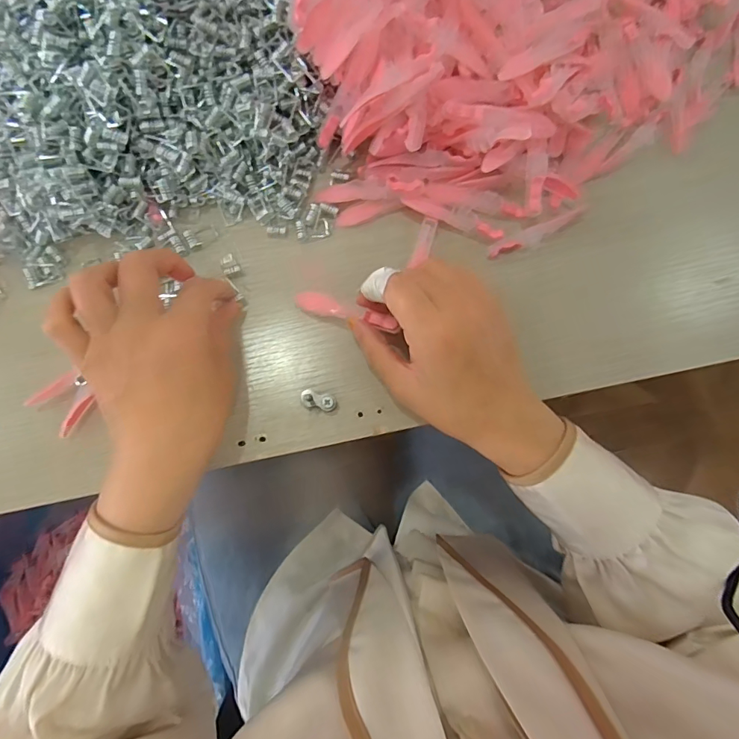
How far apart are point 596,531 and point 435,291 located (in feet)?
0.585

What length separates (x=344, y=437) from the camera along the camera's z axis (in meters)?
0.308

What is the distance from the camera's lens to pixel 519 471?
0.280 m

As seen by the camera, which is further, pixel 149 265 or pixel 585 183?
pixel 585 183

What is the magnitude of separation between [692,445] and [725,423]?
0.082 meters

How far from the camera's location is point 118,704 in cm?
24.8

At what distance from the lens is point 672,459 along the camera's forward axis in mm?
1103

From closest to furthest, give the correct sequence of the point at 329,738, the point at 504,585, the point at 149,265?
1. the point at 329,738
2. the point at 149,265
3. the point at 504,585

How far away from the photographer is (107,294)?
24.3cm

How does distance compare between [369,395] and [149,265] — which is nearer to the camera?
[149,265]

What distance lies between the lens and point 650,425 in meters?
1.099

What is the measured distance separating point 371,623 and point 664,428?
1061 millimetres

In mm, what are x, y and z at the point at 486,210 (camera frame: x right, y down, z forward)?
(85, -118, 336)

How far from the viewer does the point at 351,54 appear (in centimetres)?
29.0

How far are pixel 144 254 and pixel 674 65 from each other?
0.417 meters

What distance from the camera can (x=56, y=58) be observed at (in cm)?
26.4

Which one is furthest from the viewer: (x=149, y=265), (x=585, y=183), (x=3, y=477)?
(x=3, y=477)

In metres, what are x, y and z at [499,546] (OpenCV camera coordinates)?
(0.116, 0.160, 0.414)

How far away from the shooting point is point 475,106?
30.1 centimetres

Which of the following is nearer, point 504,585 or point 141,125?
point 141,125

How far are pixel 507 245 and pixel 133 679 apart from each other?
14.38 inches

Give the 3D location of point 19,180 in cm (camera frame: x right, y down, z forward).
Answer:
(-23.3, -12.6, 28.6)

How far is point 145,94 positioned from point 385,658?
0.367 metres
